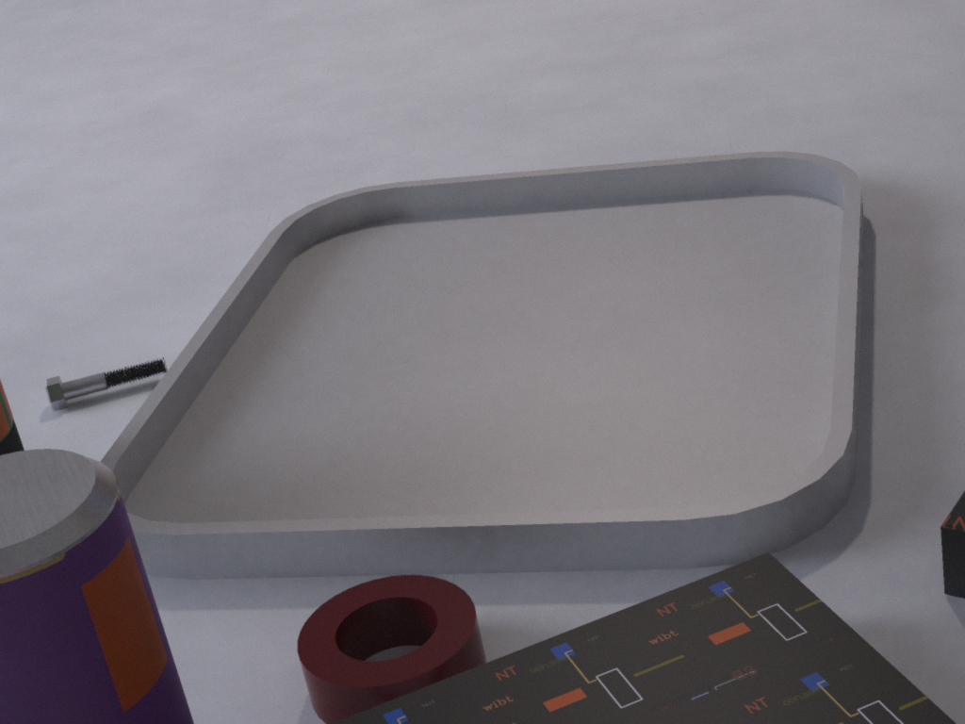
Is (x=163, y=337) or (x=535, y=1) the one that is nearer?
(x=163, y=337)

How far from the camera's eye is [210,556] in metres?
0.595

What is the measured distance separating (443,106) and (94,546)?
655 millimetres

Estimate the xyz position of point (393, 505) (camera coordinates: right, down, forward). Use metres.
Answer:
(-0.032, 0.052, 0.617)

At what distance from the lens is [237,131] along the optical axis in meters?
1.036

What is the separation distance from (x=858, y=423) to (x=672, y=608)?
0.499 ft

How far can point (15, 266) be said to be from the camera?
901mm

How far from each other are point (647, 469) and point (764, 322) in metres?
0.114

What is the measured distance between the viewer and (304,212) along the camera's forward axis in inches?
33.23

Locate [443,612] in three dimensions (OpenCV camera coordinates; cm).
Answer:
(-1.2, 7.7, 52.6)

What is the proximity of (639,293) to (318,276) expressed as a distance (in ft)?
0.538

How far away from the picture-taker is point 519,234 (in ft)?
2.673

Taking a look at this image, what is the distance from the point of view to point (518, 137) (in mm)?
942

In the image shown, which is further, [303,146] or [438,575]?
[303,146]

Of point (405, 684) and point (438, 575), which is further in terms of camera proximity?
point (438, 575)

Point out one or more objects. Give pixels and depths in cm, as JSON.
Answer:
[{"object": "tray", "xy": [517, 378], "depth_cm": 68.6}]

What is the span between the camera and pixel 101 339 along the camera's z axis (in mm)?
798

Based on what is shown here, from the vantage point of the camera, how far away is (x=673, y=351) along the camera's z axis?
684mm
